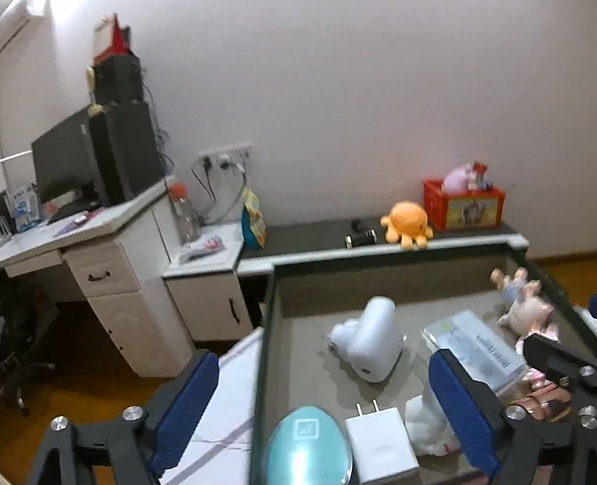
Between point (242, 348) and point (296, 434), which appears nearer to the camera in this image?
point (296, 434)

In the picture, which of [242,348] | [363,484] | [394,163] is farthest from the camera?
[394,163]

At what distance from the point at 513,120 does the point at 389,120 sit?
0.65 metres

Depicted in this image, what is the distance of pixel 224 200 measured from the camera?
1.26 metres

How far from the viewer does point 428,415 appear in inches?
5.40

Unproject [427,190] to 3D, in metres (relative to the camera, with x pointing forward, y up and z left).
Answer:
(1.156, 0.235, -0.548)

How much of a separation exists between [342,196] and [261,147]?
0.40 m

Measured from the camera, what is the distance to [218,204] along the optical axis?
1268 mm

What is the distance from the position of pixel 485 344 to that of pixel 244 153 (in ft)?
3.80

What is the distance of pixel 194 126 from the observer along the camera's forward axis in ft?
3.71

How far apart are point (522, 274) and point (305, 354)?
0.24 metres

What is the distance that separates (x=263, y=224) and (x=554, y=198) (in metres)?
1.59

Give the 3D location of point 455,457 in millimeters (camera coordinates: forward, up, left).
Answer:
(136, -145, -106)

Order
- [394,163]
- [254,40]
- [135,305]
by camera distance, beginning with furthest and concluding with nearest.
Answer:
[394,163], [254,40], [135,305]

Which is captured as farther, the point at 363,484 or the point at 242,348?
the point at 242,348

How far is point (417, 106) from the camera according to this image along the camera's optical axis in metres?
1.06

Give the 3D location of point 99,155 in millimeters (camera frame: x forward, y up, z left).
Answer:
(840, 331, 719)

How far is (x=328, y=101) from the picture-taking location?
107.9 cm

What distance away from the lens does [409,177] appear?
3.936ft

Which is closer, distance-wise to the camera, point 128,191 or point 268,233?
point 128,191

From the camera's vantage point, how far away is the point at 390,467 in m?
0.13

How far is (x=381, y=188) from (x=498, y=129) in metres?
0.66

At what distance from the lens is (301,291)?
301 mm
